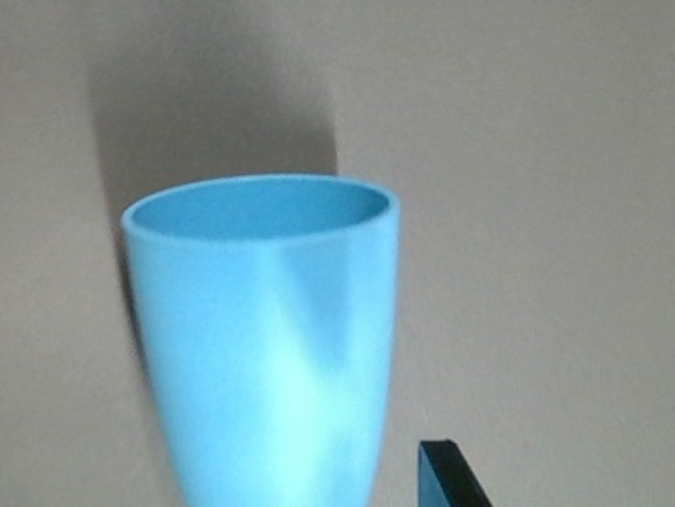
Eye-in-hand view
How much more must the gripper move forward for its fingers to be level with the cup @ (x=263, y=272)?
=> 19 mm.
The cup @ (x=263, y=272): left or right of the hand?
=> Right.
